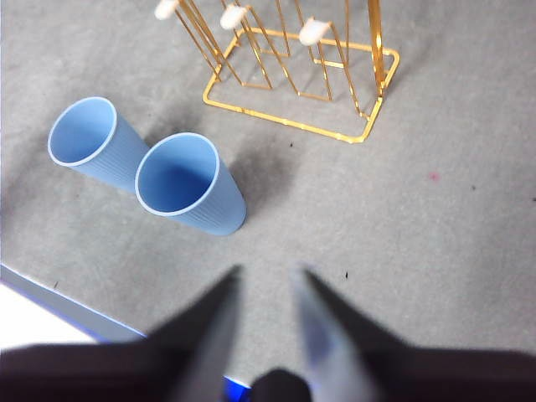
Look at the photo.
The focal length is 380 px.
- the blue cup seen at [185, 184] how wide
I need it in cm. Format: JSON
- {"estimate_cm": 10.5}
